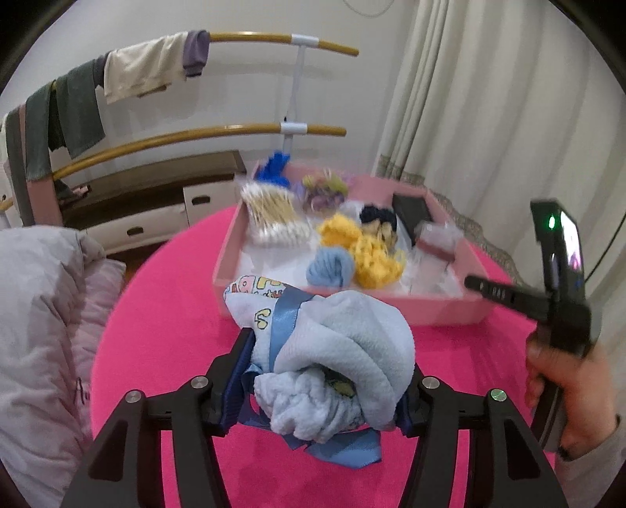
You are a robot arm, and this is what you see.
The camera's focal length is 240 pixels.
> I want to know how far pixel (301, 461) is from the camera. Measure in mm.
142 mm.
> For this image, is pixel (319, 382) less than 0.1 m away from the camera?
Yes.
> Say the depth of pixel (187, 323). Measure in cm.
20.9 cm.
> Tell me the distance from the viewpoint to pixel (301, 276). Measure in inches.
9.7 in.
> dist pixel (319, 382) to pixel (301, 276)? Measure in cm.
17.0 cm.
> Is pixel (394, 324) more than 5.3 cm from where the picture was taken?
Yes.
